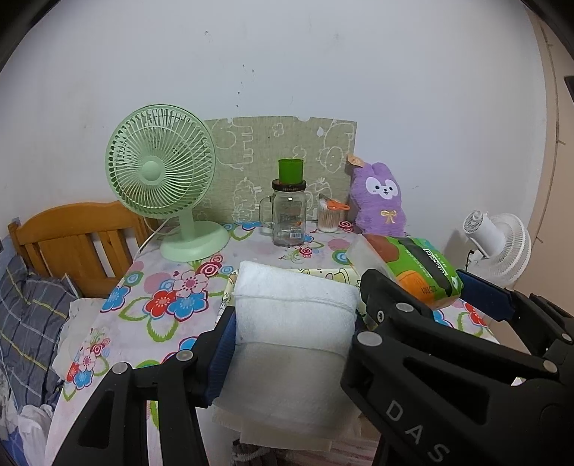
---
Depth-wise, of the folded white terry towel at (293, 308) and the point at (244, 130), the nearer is the folded white terry towel at (293, 308).
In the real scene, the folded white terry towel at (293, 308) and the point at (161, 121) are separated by 0.362 metres, point to point.
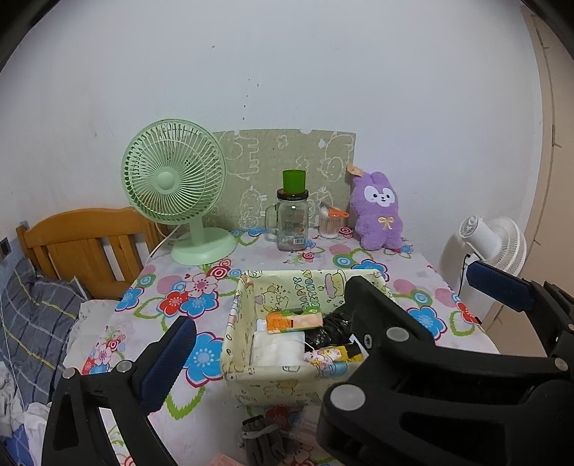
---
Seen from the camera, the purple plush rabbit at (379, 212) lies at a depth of 0.543 metres.
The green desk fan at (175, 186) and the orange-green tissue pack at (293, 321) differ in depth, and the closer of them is the orange-green tissue pack.
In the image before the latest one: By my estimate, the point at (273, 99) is 0.495 metres from the camera.
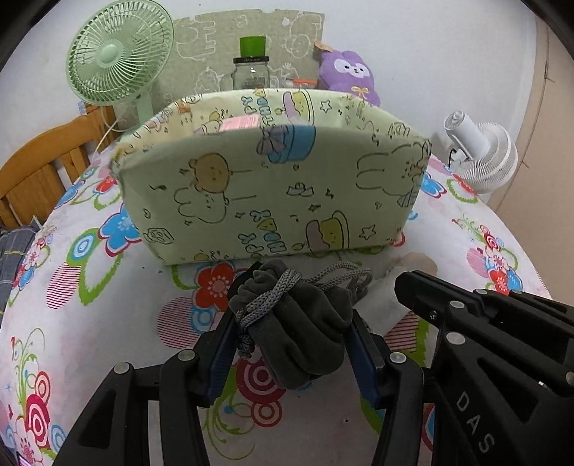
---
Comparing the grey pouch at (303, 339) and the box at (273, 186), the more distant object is the box.
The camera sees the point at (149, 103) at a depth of 0.371 metres.
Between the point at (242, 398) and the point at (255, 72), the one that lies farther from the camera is the point at (255, 72).
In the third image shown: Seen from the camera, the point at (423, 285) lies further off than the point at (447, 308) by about 0.026 metres.
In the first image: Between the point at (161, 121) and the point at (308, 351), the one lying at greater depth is the point at (161, 121).
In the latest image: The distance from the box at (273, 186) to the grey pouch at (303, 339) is 0.080 metres.
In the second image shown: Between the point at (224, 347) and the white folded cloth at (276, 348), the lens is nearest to the point at (224, 347).
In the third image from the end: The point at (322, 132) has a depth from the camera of 0.541 metres.
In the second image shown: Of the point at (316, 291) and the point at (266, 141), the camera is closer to the point at (316, 291).
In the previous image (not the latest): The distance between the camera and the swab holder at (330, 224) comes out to 0.594 metres.
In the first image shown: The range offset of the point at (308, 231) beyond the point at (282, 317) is 0.487 metres.
